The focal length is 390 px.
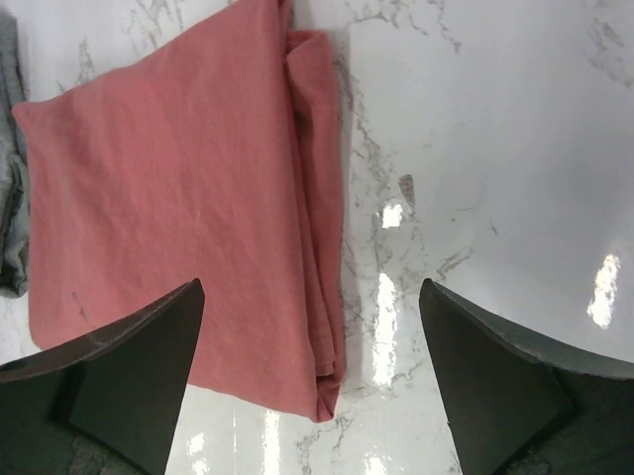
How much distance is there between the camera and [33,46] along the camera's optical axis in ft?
1.10

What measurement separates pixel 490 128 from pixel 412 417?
14.2 centimetres

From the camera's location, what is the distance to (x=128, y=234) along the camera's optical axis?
0.23 meters

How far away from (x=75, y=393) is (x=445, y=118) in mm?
161

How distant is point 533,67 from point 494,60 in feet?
0.05

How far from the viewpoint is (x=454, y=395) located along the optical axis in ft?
0.38

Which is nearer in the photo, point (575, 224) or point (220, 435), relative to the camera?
point (575, 224)

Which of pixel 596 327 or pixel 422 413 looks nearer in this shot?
pixel 596 327

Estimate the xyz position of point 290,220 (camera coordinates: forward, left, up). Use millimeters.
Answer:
(181, 11, 8)

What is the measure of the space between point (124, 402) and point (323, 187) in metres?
0.13

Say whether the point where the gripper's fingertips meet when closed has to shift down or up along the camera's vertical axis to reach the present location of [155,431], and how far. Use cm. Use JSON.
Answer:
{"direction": "down", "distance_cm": 3.3}

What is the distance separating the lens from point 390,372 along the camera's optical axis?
197 millimetres

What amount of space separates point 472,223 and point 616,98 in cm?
6.6

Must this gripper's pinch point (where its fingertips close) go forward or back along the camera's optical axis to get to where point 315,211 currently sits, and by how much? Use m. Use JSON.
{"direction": "forward", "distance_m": 0.042}

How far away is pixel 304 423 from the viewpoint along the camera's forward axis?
0.762ft

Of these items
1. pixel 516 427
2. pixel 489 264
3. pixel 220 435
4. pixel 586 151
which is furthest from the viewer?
pixel 220 435

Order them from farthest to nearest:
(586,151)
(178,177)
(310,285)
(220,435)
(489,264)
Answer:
(220,435), (178,177), (310,285), (489,264), (586,151)

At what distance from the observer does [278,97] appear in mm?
180

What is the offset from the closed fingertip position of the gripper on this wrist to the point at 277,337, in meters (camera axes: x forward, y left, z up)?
(0.040, 0.016, -0.028)

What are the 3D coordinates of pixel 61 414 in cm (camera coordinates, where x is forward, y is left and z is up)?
(6.8, 4.5, -3.1)

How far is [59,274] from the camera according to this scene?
0.856 feet

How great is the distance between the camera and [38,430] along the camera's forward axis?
6.2 cm

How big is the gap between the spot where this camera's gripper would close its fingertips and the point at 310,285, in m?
0.04

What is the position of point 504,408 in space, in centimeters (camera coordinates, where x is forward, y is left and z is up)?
(8.5, -4.2, -3.8)

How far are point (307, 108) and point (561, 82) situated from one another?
0.344ft

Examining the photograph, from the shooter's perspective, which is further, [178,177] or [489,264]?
[178,177]

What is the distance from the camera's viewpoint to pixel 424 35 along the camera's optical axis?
167mm
